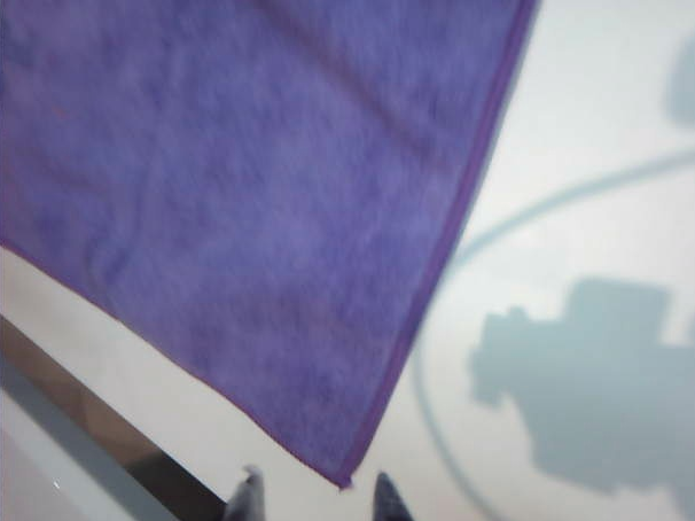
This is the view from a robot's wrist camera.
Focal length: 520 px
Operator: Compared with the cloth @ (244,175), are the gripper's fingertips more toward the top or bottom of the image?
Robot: Bottom
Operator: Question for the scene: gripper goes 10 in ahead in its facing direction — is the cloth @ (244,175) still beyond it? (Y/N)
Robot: N
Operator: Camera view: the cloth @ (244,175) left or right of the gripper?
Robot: Left
